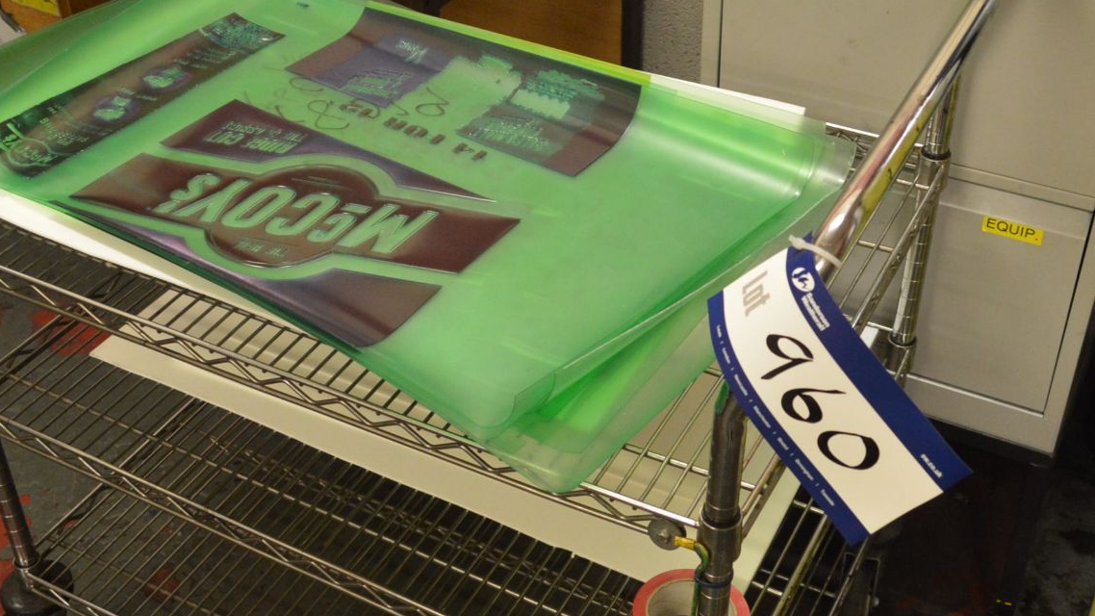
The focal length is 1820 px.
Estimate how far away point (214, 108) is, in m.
1.910
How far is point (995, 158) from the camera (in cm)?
192.9
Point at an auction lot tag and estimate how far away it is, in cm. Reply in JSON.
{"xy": [827, 397], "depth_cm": 137.7}
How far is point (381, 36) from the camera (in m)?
2.027
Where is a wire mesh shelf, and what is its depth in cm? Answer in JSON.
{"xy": [369, 396], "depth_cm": 178.5}
